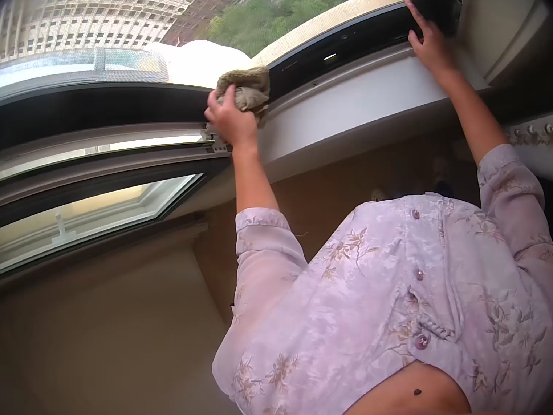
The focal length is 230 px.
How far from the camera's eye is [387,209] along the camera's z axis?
0.25m

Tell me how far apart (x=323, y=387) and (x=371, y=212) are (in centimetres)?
20.4

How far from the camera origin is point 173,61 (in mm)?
1476

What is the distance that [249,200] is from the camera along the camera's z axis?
0.40m

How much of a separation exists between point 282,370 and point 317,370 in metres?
0.03

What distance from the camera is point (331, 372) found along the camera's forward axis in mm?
139

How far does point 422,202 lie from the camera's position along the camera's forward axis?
232 mm

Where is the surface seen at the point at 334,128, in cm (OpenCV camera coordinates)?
(12.1, -16.6, 44.3)

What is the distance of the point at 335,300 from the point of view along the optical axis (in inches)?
7.80

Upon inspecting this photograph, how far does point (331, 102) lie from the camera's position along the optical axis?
427 mm

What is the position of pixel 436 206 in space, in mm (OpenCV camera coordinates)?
(194, -4, 222)

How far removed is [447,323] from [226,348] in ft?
0.69

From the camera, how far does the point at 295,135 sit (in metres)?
0.49

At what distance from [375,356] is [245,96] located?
1.458 ft

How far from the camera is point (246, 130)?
0.39 m

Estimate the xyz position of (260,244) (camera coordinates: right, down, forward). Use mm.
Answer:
(-27, 61, 370)

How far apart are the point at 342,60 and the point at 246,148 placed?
10.87 inches
